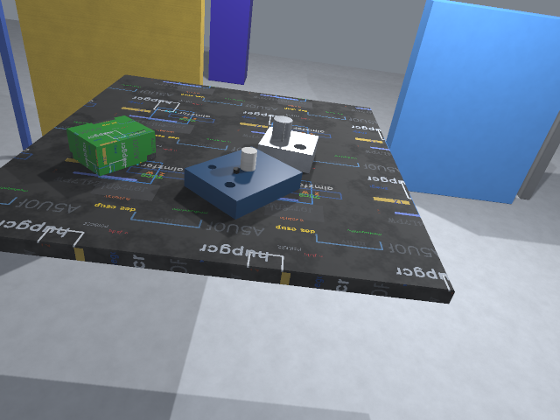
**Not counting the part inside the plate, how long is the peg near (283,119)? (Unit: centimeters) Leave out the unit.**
3.8

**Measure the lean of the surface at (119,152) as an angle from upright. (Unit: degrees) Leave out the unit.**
0

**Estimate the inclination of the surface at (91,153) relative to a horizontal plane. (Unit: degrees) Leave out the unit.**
90

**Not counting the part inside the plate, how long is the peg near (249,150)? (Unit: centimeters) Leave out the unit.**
3.8

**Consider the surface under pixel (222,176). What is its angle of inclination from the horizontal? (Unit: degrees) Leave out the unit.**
0

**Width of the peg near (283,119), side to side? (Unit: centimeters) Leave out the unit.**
4.3

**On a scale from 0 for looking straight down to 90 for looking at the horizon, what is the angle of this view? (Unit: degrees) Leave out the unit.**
57

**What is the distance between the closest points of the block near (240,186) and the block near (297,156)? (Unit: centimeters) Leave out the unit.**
0.9

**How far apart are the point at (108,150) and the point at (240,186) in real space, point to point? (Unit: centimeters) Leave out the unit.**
26.3

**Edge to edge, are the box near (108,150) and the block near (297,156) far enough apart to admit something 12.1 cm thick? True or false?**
true

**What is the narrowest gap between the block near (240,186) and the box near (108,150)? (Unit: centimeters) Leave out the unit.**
12.6

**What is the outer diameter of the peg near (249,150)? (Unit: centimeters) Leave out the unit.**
3.0

